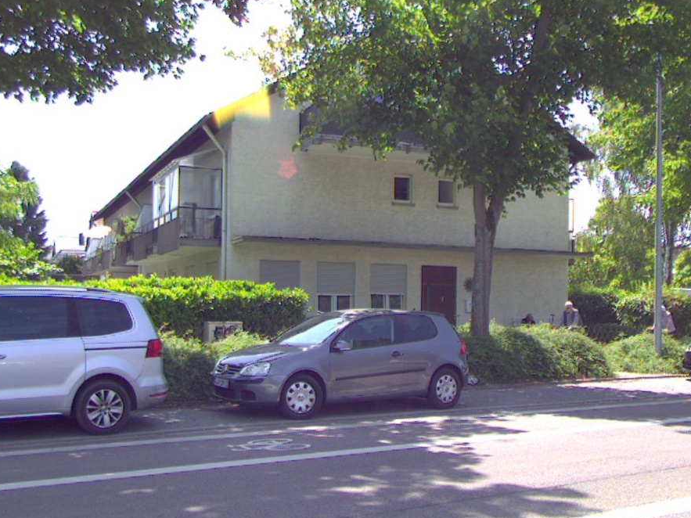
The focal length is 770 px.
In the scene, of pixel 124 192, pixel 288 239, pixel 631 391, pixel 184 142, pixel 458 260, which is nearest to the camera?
pixel 631 391

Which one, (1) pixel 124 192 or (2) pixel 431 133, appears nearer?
(2) pixel 431 133

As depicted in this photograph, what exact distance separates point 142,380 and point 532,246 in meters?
18.1

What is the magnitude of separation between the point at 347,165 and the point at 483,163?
28.1 ft

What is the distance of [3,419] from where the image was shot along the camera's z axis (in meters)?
9.40

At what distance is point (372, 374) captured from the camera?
36.9 ft

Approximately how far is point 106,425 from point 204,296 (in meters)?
8.12

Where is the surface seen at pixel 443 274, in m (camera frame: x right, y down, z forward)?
(3.11, 0.49, 25.00)

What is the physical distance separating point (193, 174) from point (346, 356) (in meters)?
16.5

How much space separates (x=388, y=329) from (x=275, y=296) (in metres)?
6.52

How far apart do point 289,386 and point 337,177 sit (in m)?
13.8

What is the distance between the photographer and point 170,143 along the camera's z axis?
85.1 ft

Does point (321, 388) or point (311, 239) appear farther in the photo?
point (311, 239)

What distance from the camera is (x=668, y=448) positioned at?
313 inches

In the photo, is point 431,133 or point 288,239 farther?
point 288,239

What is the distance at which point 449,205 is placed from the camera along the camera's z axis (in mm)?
25209

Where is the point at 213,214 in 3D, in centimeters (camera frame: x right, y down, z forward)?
(-397, -129, 2292)

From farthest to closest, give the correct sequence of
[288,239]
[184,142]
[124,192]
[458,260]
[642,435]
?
[124,192] > [184,142] > [458,260] > [288,239] > [642,435]

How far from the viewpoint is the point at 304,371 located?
1057cm

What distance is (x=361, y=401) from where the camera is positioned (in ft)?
38.7

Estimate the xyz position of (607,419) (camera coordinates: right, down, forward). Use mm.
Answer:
(3411, 2026, 10152)

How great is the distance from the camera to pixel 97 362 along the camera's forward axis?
29.5ft

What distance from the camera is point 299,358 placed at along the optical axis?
1051 centimetres
